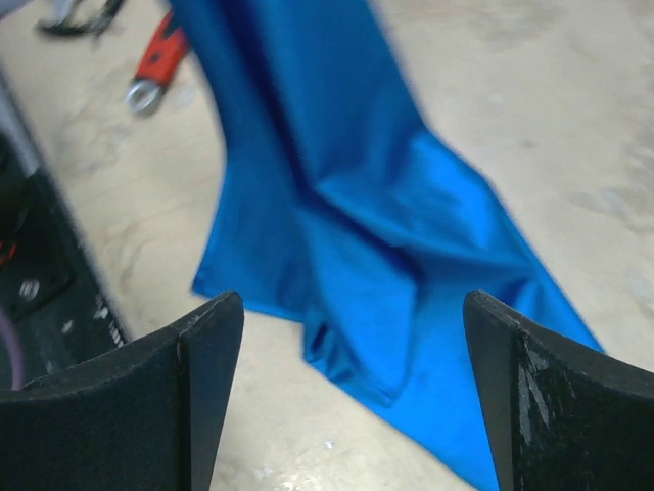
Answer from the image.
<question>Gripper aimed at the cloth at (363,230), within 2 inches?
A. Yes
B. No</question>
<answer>B</answer>
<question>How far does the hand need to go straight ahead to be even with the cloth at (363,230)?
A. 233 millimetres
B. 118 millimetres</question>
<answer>B</answer>
